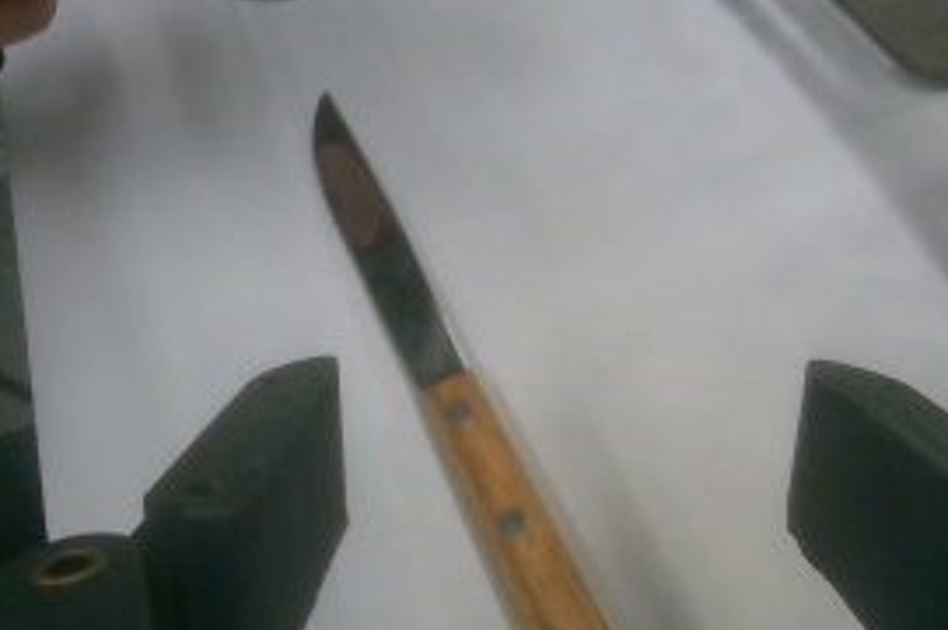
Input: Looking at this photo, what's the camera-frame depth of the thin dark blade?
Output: 20.3 centimetres
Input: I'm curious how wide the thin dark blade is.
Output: 1.4 centimetres
